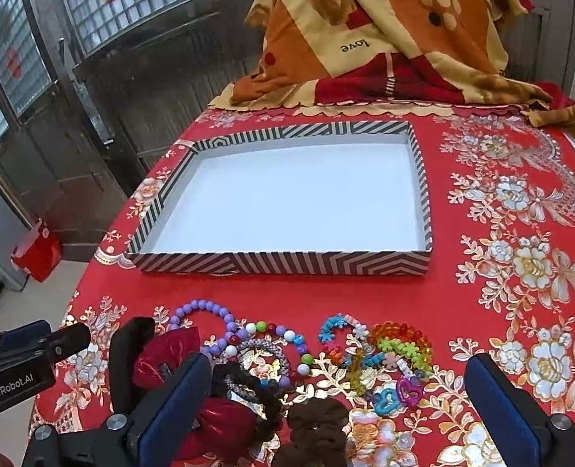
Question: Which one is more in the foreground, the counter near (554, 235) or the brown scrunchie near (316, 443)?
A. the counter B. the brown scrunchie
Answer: B. the brown scrunchie

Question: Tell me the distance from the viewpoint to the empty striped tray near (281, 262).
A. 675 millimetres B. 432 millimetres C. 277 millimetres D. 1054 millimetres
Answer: C. 277 millimetres

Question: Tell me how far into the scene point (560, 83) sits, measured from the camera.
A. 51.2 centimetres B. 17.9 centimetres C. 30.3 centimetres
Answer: A. 51.2 centimetres

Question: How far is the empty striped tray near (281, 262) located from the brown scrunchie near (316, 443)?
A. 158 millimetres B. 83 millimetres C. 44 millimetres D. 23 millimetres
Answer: A. 158 millimetres

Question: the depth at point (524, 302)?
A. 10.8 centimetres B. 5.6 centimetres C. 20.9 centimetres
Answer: C. 20.9 centimetres

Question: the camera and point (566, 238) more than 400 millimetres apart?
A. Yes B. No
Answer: B. No

